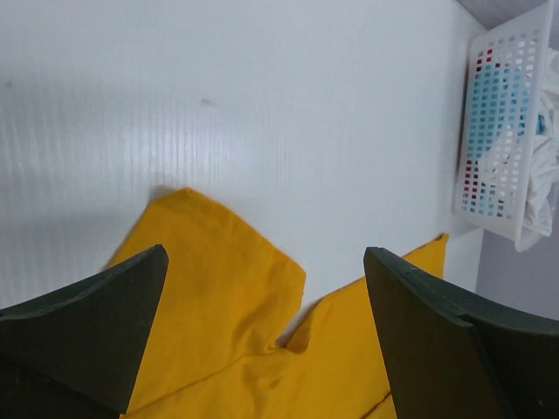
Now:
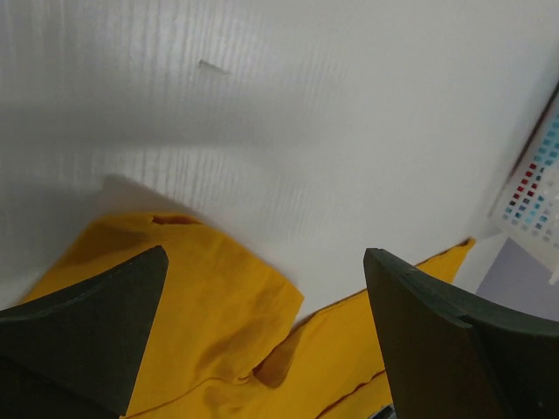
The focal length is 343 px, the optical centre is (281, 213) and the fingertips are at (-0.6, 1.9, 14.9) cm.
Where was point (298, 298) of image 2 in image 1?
[301, 274]
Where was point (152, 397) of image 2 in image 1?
[201, 366]
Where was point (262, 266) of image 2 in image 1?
[267, 242]
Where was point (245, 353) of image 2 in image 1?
[269, 321]
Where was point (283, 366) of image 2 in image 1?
[303, 340]
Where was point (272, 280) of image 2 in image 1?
[278, 256]
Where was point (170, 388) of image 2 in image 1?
[214, 358]
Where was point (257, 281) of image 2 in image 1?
[266, 256]
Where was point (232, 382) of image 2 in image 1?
[264, 352]
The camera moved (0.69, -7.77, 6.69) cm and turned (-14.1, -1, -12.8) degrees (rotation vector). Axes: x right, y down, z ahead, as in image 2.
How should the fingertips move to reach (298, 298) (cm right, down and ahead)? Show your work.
In image 1: (301, 274)
Lens distortion: small
Without the rotation = (301, 274) rotated by (14.1, 1, 12.8) degrees = (302, 193)
Shift in y = 193 - 298 = -105 px
Pixels from centre = 193 - 213 = -20 px
Depth = (focal length * move down - pixels from centre * move ahead) / shift = (343 * (-7.77) - (-20) * 6.69) / (-105) = (-2665.11 - (-133.8)) / (-105) = -2531.31 / (-105) = 24.1 cm
Right of the camera = (x - centre x) * depth / focal length = (298 - 281) * 24.1 / 343 = 1.2 cm
Down from the camera = (y - centre y) * depth / focal length = (298 - 213) * 24.1 / 343 = 6.0 cm
Offset = (right, down, depth) - fingertips = (1.2, 6.0, 24.1) - (-0.6, 1.9, 14.9) = (1.8, 4.1, 9.2) cm
Between the fingers? no
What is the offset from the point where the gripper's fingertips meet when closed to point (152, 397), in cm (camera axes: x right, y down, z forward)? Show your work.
In image 1: (201, 366)
Lens distortion: small
Without the rotation = (201, 366) rotated by (14.1, 1, 12.8) degrees = (192, 255)
Shift in y = 255 - 397 = -142 px
Pixels from centre = 255 - 213 = 42 px
Depth = (focal length * move down - pixels from centre * move ahead) / shift = (343 * (-7.77) - 42 * 6.69) / (-142) = (-2665.11 - 280.98) / (-142) = -2946.09 / (-142) = 20.7 cm
Right of the camera ~ -7.9 cm
Down from the camera ~ 11.2 cm
Offset = (right, down, depth) - fingertips = (-7.9, 11.2, 20.7) - (-0.6, 1.9, 14.9) = (-7.3, 9.3, 5.8) cm
Between the fingers? no
